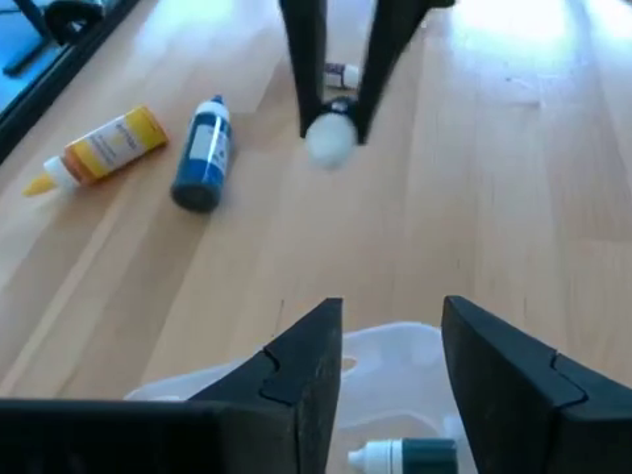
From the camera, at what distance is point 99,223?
0.344 metres

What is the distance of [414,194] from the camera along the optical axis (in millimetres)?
296

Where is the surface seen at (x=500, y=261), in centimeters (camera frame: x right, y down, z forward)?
(11.2, 1.5, 25.2)

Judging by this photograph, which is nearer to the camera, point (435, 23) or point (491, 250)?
point (491, 250)

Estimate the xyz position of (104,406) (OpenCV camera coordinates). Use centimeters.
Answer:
(-1.8, 1.4, 3.7)

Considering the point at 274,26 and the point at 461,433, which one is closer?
the point at 461,433

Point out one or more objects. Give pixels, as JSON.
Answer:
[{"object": "white-capped dark bottle", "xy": [406, 456]}]

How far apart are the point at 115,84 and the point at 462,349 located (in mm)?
492

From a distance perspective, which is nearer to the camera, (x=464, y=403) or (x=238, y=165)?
(x=464, y=403)

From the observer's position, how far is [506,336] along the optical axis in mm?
78

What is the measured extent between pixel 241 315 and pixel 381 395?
0.099 meters

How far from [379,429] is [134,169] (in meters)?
0.294

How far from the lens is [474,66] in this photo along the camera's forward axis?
14.41 inches

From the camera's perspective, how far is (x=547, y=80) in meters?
0.337

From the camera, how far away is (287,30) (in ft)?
0.530

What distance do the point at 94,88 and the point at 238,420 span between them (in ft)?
1.715

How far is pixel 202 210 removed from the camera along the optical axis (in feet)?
1.057

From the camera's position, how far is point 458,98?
346 mm
